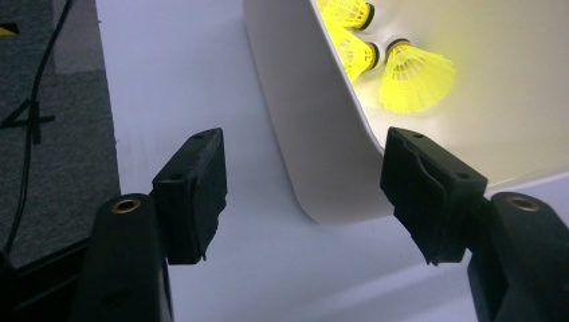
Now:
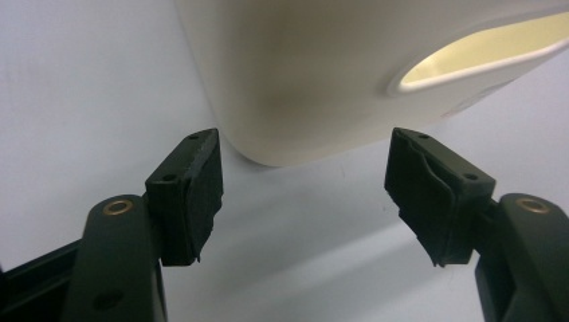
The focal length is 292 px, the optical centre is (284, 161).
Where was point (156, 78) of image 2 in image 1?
[249, 152]
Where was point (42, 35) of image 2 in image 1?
[176, 118]
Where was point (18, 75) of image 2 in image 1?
[164, 147]
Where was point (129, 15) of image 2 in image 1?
[230, 103]
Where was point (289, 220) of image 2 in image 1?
[334, 259]
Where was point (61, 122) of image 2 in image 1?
hidden
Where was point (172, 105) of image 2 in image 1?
[260, 172]
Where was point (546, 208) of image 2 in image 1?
on the gripper
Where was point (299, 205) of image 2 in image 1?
[342, 249]
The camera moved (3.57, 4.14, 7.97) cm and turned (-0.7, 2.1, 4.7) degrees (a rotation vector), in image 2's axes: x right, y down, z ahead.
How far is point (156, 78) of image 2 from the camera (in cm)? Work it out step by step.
Match in image 1: (249, 152)
Lens distortion: small
Without the rotation = (249, 152) rotated by (0.7, -2.1, -4.7) degrees = (237, 152)
Parallax in x = 237 - 156 = 81 px
Pixels from centre = 237 - 284 = -47 px
Depth = (focal length · move right - pixels from centre · move ahead) / parallax = (292 · 3.57 - (-47) · 7.97) / 81 = (1042.44 - (-374.59)) / 81 = 1417.03 / 81 = 17.5 cm
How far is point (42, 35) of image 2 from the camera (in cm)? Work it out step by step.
Match in image 1: (176, 118)
Lens distortion: small
Without the rotation = (176, 118) rotated by (0.7, -2.1, -4.7) degrees = (160, 123)
Parallax in x = 160 - 42 = 118 px
Pixels from centre = 160 - 284 = -124 px
Depth = (focal length · move right - pixels from centre · move ahead) / parallax = (292 · 3.57 - (-124) · 7.97) / 118 = (1042.44 - (-988.28)) / 118 = 2030.72 / 118 = 17.2 cm
